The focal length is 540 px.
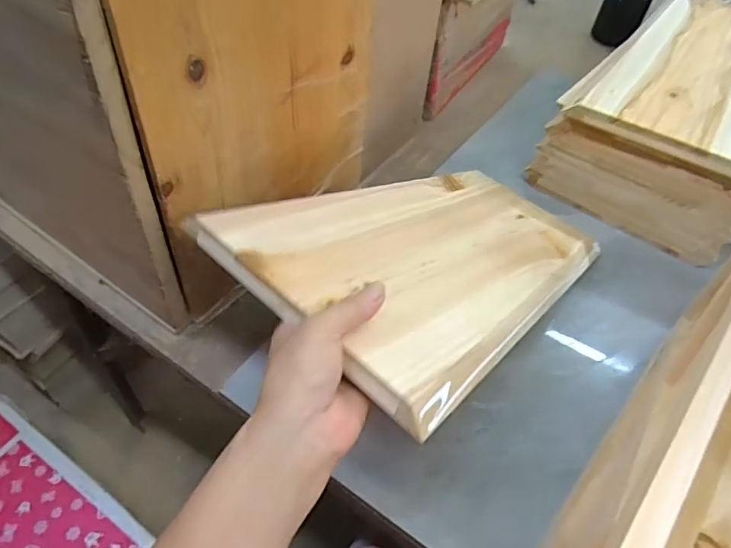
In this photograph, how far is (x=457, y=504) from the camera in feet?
1.534

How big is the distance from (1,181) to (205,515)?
524mm

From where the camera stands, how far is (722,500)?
474 mm

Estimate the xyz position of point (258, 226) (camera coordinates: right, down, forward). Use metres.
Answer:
(-0.087, -0.039, 0.435)

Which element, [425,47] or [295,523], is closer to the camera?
[295,523]

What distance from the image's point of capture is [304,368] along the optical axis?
0.324 m

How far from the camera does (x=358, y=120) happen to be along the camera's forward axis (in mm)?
638

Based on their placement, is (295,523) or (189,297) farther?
(189,297)

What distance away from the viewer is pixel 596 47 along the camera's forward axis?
3.256 ft

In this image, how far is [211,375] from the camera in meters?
0.541

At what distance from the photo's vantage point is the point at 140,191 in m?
0.428

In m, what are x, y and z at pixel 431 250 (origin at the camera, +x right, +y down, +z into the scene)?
(0.061, -0.021, 0.499)

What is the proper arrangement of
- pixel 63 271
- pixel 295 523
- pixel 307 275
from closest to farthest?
pixel 295 523
pixel 307 275
pixel 63 271

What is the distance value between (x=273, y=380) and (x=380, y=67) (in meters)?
0.426

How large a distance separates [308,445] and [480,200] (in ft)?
1.308

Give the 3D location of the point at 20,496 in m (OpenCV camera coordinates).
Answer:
(-0.445, 0.287, 0.686)

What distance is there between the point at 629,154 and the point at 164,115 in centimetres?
51.5

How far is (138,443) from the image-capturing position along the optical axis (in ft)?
3.736

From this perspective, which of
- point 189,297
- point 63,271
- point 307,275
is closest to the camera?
point 307,275

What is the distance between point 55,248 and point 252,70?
34.6 centimetres

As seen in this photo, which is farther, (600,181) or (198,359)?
(600,181)

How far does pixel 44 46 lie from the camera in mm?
361

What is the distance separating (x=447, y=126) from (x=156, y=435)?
897 mm
